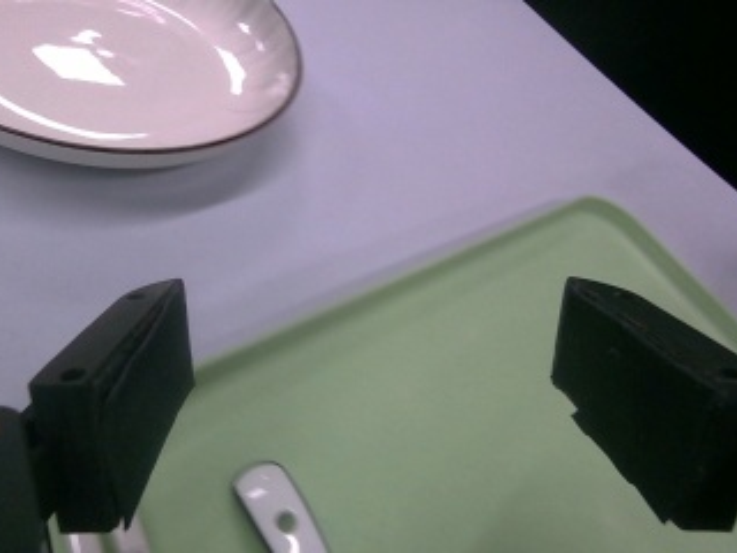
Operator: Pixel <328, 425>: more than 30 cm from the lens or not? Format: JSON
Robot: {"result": false}
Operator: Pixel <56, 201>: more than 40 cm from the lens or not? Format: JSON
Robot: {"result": false}
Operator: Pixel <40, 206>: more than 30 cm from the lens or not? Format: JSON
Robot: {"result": false}
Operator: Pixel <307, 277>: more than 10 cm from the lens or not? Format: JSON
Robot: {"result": true}
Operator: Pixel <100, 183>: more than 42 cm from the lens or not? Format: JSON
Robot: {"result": false}
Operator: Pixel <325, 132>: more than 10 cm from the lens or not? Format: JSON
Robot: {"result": true}
